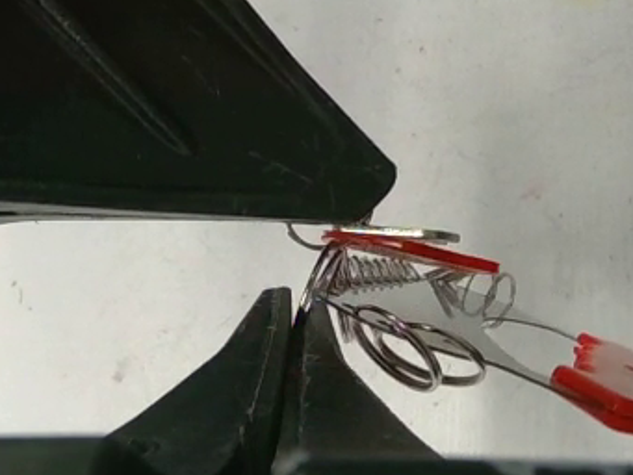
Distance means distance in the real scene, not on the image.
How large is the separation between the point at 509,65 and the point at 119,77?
0.922 ft

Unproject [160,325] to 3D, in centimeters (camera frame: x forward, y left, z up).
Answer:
(50.9, 10.8, -6.1)

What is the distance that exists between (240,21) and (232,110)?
0.050 ft

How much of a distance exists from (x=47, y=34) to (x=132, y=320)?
1.425 feet

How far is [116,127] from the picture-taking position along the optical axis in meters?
0.123

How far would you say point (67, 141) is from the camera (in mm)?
121

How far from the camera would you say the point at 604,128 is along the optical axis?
0.325 meters

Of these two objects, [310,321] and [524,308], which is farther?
[524,308]

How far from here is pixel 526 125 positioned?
13.83 inches

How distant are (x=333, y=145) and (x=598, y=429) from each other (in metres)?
0.224

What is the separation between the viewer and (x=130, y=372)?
0.522 metres

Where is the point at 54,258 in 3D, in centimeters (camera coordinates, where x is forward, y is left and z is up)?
(62.3, 22.3, -1.8)

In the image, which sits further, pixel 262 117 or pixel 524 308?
pixel 524 308

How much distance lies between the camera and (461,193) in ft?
1.207

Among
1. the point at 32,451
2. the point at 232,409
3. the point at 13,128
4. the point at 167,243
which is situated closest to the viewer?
the point at 32,451

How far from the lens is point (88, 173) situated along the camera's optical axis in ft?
0.402

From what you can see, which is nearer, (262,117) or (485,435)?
(262,117)

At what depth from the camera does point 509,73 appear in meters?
0.362

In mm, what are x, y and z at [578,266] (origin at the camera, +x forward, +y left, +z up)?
(321, -115, -13)

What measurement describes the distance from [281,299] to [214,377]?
45 mm

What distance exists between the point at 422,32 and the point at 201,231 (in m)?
0.199

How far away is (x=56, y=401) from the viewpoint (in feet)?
1.904

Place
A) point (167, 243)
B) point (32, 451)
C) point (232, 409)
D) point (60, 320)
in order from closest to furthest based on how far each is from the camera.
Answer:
point (32, 451), point (232, 409), point (167, 243), point (60, 320)
